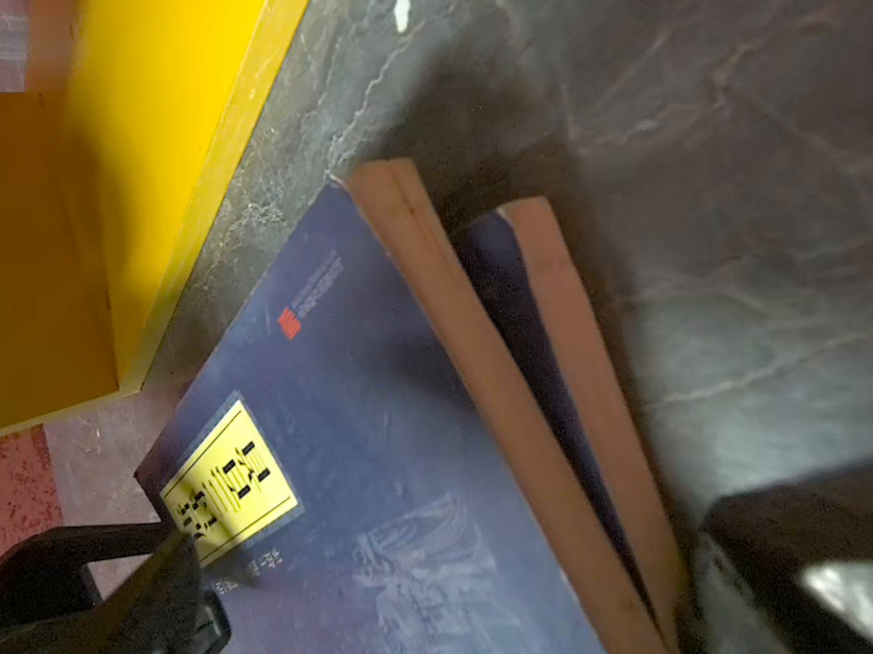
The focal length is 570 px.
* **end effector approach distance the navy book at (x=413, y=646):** 8mm.
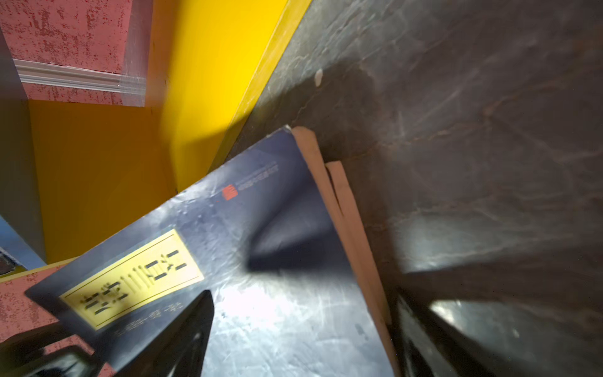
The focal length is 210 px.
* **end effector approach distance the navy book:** 15mm.
